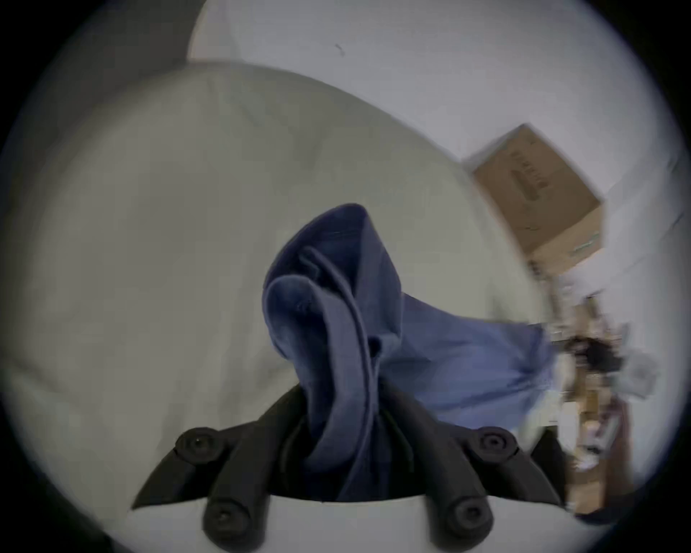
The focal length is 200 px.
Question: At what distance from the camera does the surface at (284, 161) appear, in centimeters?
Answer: About 24.1cm

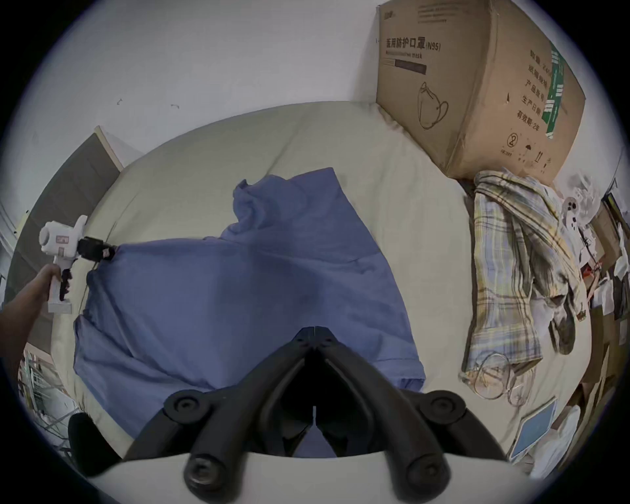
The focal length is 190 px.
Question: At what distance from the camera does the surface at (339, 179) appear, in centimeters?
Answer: About 31.0cm

